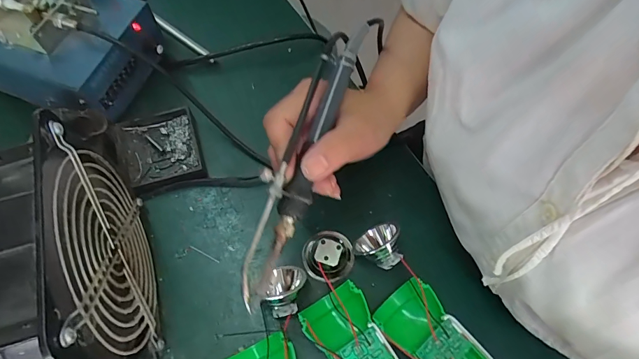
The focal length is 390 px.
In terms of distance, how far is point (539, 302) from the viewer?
0.245m

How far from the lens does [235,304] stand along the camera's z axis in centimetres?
32.3

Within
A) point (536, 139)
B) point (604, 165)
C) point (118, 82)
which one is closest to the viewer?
point (604, 165)

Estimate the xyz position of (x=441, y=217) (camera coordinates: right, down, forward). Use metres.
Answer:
(0.118, 0.037, 0.380)

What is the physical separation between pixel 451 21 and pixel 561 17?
71 mm

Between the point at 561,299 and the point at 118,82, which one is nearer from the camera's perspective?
the point at 561,299

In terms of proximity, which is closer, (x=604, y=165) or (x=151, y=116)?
(x=604, y=165)

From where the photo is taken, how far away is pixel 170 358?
0.305 m

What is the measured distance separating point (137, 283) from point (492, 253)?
252 mm

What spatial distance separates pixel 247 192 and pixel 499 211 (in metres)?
0.214

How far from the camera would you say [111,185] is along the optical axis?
279mm

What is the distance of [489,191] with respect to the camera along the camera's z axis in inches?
10.02

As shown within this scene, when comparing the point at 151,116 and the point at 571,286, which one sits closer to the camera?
the point at 571,286

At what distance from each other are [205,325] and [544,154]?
0.271 m

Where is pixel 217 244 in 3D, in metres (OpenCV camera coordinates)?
(-0.090, 0.057, 0.344)

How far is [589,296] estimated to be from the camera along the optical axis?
217mm

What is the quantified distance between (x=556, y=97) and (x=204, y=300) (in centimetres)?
28.7

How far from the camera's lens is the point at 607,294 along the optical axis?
20.9cm

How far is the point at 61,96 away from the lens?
1.082ft

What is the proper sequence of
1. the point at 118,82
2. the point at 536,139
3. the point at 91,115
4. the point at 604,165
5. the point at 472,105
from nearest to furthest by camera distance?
the point at 604,165, the point at 536,139, the point at 472,105, the point at 91,115, the point at 118,82

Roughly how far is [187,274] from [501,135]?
0.262 m

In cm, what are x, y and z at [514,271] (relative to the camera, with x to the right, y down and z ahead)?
(12.5, 5.9, 25.2)

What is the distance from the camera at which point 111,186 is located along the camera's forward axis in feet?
0.912
